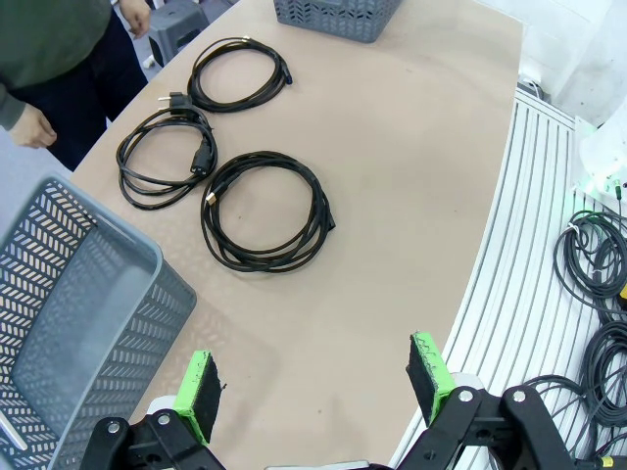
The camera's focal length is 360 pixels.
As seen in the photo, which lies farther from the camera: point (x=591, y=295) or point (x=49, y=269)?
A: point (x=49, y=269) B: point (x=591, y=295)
B

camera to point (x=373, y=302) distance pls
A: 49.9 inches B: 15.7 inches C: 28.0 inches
B

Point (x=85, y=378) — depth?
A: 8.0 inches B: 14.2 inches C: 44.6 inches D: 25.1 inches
B

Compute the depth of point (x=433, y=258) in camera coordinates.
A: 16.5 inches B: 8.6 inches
A

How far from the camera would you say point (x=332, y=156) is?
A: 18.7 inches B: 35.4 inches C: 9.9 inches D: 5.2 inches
A

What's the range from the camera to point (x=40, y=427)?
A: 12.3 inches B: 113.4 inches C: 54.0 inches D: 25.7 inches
A

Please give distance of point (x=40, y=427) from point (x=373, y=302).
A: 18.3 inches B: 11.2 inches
A

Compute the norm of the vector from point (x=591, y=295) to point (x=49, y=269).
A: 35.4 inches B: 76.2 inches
A

